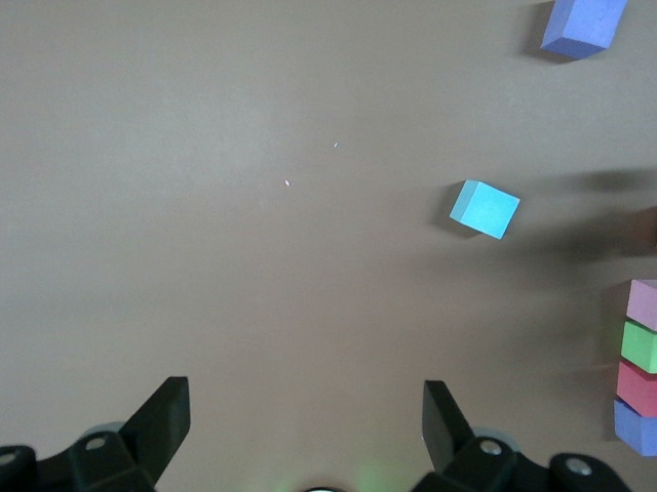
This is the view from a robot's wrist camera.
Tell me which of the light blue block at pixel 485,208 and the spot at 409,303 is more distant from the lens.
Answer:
The spot at 409,303.
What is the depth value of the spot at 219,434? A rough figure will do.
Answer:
686 millimeters.
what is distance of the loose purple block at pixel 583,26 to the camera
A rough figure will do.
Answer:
476 millimeters.
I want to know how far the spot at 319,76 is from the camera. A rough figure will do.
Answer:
554 millimeters.
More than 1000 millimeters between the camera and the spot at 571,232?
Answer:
No.
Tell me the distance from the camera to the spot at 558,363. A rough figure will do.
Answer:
635 millimeters.
